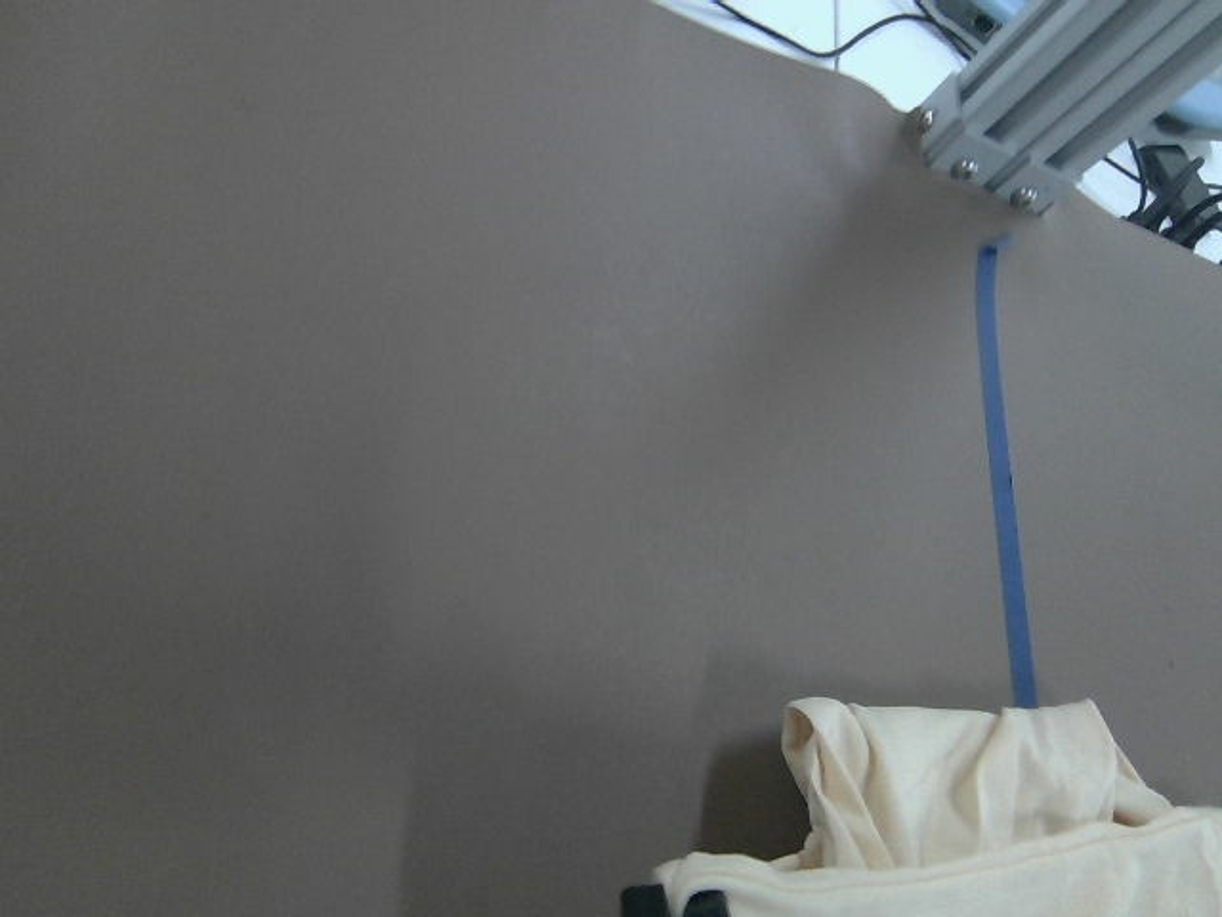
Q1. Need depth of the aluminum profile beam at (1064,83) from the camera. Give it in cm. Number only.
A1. 31.1

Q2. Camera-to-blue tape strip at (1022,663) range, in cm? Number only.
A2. 29.5

